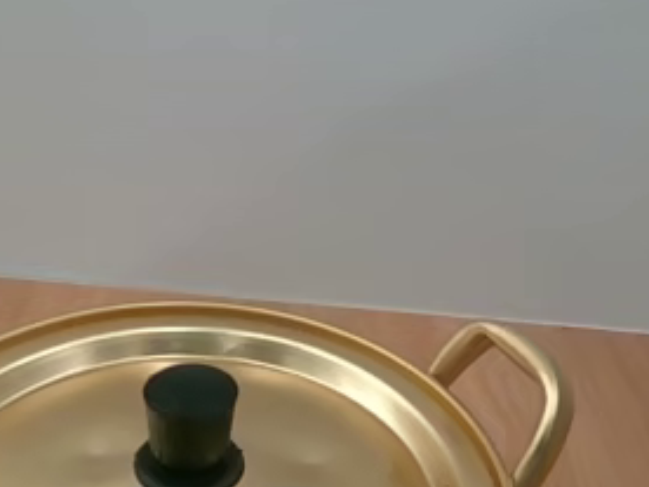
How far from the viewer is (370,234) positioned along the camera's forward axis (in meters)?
0.429

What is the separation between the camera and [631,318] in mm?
448

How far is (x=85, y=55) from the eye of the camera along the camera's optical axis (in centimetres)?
38.9

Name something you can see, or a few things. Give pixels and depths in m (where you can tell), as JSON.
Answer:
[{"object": "loop handle", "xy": [523, 401]}, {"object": "black knob", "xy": [186, 427], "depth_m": 0.207}]

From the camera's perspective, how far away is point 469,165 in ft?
1.351

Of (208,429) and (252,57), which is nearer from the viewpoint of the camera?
(208,429)

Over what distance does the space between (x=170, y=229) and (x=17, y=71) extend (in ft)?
0.315

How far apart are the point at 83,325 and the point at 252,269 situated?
164 mm

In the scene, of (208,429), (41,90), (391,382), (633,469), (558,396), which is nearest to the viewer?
(208,429)

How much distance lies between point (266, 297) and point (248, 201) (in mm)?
52

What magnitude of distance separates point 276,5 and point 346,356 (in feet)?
0.540

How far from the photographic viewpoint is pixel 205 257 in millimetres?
436

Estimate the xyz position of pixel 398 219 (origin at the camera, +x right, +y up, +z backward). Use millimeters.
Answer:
(34, 10, -425)

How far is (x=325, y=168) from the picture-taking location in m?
0.413

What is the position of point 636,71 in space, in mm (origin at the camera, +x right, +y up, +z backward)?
(131, 72, -390)

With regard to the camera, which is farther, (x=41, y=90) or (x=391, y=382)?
(x=41, y=90)

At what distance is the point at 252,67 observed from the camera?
0.391m

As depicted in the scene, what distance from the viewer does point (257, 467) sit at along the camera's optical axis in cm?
22.7
